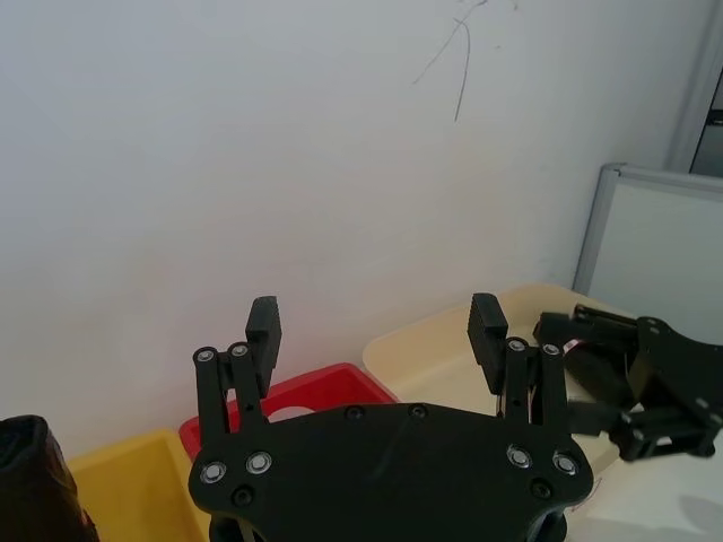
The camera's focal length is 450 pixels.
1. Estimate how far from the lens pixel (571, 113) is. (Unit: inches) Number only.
25.8
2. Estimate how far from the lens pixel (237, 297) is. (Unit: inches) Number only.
17.6
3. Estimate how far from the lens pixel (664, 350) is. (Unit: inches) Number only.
10.1
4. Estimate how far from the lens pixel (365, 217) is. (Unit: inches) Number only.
20.4
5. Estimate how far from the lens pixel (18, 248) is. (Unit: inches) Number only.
12.5
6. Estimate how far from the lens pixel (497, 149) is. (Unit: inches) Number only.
23.6
